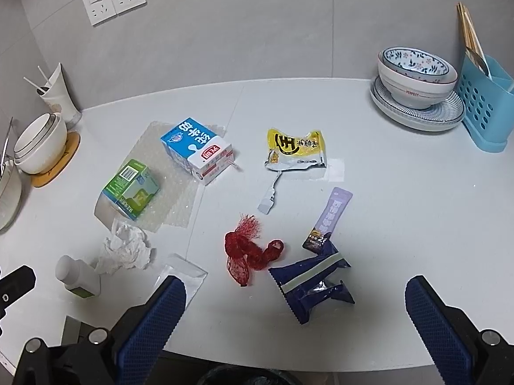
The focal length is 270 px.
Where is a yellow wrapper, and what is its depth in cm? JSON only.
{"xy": [290, 152], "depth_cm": 41.6}
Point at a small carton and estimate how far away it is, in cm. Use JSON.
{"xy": [130, 190], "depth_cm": 34.0}
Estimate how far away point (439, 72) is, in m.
0.428
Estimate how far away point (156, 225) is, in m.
0.359
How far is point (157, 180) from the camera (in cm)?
40.8
